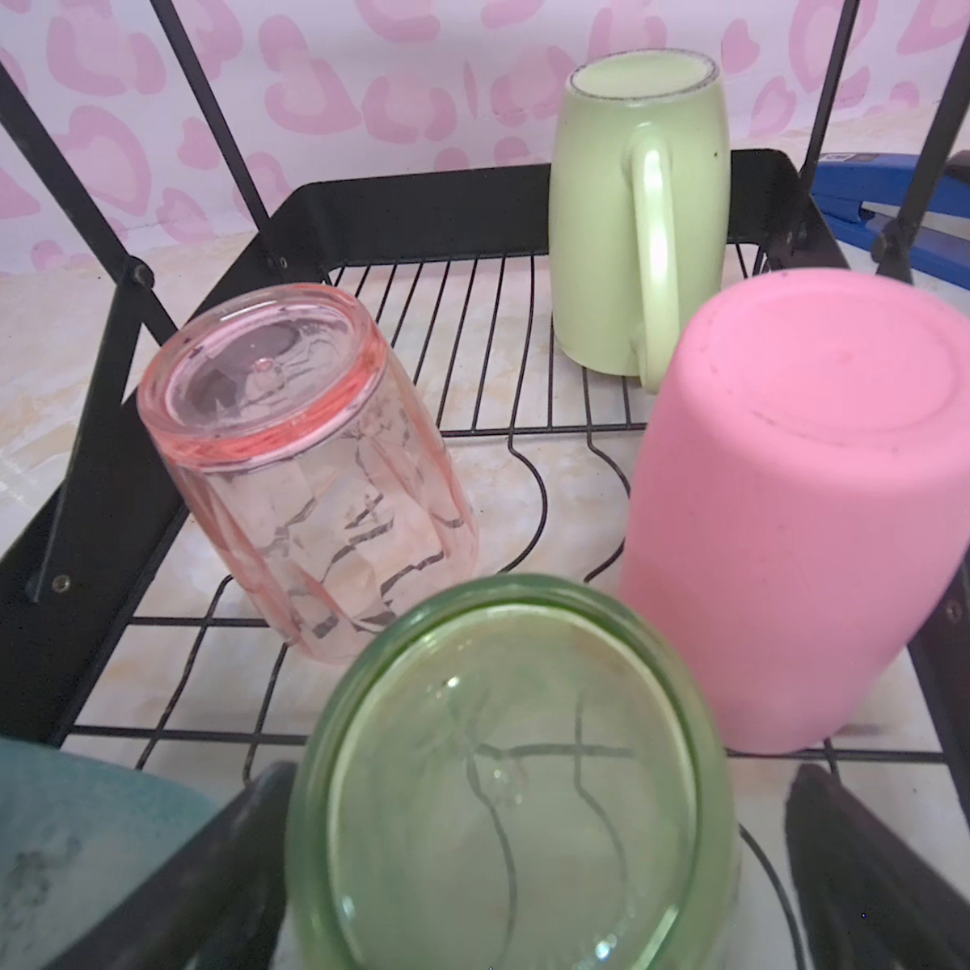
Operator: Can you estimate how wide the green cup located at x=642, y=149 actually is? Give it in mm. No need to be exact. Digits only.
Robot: 74
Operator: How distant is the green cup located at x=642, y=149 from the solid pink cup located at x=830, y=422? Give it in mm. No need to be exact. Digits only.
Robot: 142
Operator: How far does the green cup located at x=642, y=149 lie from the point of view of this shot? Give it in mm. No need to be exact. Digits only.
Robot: 192
